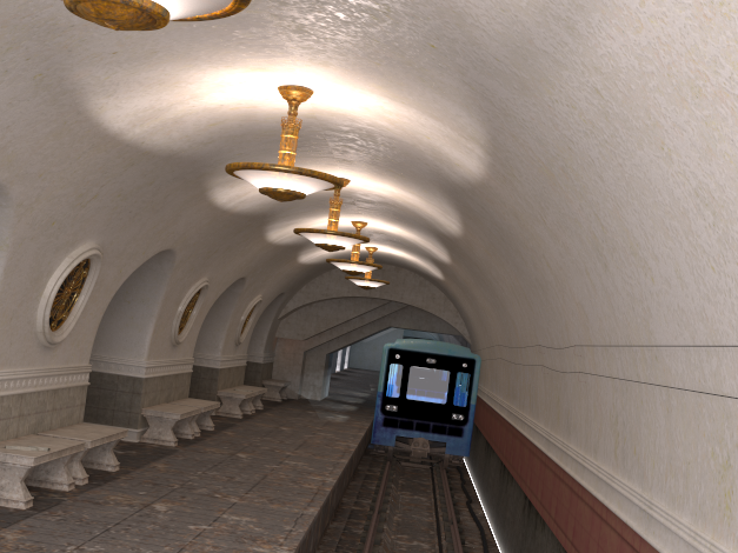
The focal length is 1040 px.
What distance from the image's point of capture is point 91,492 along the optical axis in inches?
427

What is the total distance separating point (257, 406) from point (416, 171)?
1408 centimetres

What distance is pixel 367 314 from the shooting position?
2959 centimetres

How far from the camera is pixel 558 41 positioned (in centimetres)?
484

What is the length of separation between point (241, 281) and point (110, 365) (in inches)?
213

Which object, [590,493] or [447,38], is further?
[590,493]

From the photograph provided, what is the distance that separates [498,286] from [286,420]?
30.3ft

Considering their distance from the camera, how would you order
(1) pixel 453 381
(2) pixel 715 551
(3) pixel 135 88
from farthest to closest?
1. (1) pixel 453 381
2. (3) pixel 135 88
3. (2) pixel 715 551

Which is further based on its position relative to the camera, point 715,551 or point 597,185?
point 597,185

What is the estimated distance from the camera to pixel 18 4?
6.05m

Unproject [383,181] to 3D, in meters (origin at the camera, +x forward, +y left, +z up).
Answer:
(13.11, -0.17, 1.18)

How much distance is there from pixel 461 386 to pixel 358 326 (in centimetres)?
731

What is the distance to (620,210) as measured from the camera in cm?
588

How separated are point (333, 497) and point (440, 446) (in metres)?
9.99

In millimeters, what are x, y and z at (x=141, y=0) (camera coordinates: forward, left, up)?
(3826, 832, 1008)

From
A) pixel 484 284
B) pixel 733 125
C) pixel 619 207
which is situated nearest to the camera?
pixel 733 125

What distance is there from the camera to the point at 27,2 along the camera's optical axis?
20.0 feet

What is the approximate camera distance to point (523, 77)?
5729mm

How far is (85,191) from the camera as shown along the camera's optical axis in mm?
9884

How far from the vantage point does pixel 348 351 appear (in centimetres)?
6267

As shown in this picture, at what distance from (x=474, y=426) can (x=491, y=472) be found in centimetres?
662

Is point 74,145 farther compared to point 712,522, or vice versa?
point 74,145

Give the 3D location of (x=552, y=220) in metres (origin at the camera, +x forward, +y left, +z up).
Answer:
(7.94, -1.37, 0.42)
